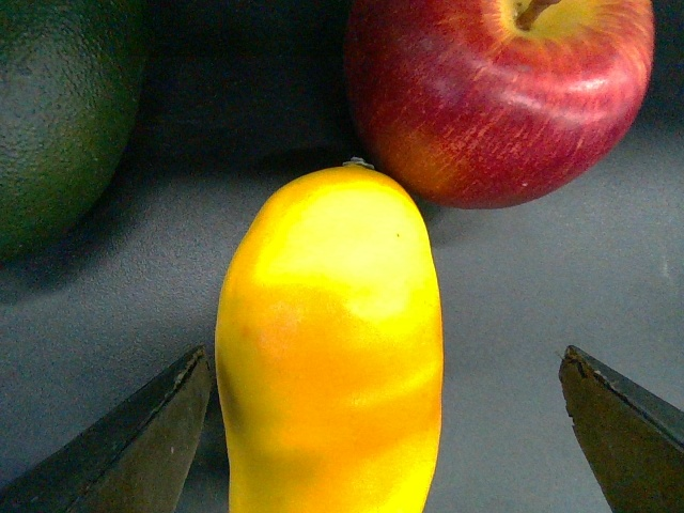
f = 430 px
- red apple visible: Yes.
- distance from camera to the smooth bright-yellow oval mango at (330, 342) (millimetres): 88
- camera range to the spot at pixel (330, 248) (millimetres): 90
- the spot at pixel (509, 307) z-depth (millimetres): 157
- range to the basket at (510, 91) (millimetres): Not found.
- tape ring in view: No.
